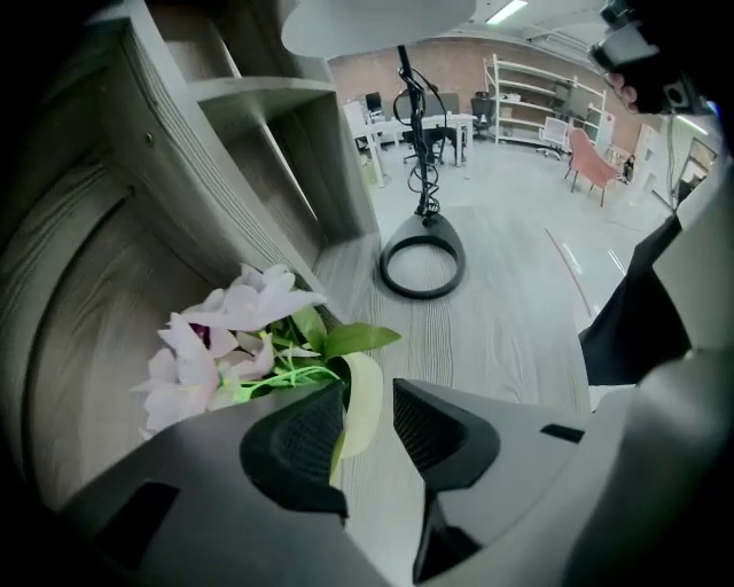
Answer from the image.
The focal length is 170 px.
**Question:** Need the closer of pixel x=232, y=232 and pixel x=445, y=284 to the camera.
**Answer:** Pixel x=232, y=232

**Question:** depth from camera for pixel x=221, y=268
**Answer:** Approximately 0.119 metres

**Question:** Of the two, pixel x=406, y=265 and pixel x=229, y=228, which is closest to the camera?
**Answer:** Pixel x=229, y=228

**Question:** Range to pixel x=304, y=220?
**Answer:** Approximately 0.335 metres

